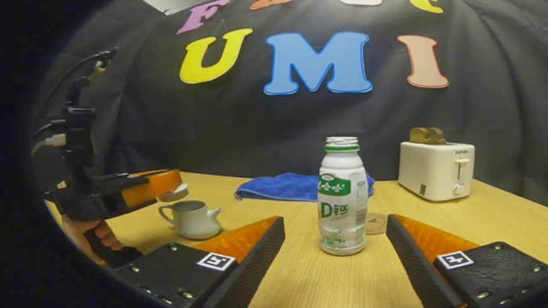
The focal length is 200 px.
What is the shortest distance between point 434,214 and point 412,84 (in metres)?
0.482

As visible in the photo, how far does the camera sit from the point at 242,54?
620 mm

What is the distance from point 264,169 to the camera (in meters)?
0.672

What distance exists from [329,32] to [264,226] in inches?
27.19

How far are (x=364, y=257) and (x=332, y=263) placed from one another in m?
0.045

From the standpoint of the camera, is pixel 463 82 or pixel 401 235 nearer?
pixel 401 235

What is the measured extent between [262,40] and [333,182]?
25.65 inches

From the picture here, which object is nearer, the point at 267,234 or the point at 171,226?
the point at 267,234

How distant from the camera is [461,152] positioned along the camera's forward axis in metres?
0.274

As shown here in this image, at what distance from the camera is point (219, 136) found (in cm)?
70.5

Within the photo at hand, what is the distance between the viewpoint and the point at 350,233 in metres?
0.201

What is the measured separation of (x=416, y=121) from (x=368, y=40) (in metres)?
0.363

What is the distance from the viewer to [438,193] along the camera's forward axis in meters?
0.303

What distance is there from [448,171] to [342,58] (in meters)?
0.499

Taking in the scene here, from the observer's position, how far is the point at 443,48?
389 mm

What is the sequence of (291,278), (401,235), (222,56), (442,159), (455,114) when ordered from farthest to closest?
(222,56), (455,114), (442,159), (291,278), (401,235)

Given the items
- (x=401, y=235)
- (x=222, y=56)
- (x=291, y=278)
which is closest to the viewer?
(x=401, y=235)

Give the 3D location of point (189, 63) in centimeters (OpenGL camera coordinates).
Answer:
(-40.8, 44.0, -68.8)

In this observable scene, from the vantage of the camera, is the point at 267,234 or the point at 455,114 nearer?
the point at 267,234

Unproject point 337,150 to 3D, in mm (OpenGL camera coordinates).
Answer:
(67, 5, -198)

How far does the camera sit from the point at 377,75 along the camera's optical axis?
50.7cm

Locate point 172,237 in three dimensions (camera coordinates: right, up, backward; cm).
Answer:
(-19.2, -15.8, -26.6)

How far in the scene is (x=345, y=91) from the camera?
0.548 meters
